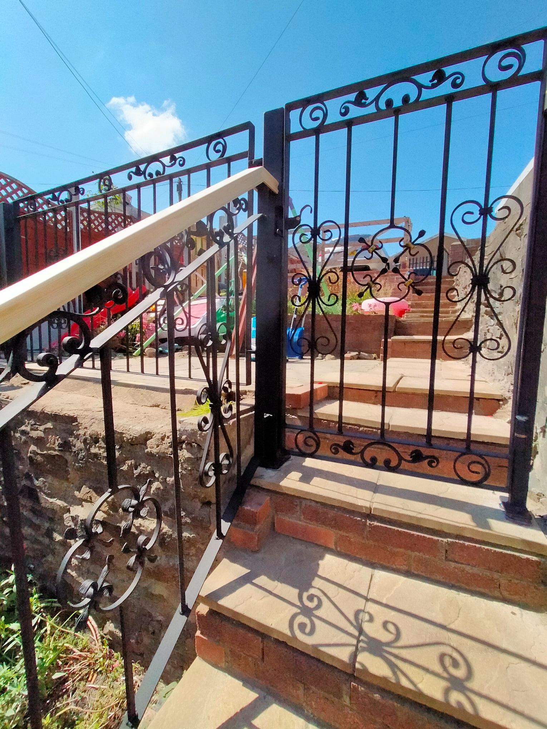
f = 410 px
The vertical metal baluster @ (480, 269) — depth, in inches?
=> I'd estimate 37.7in.
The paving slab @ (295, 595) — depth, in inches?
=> I'd estimate 36.4in.
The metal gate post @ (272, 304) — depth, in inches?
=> I'd estimate 45.0in.
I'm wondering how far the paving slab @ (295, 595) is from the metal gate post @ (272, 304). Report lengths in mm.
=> Somewhere around 730mm.
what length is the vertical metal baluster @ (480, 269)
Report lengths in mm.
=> Roughly 876mm at its longest.
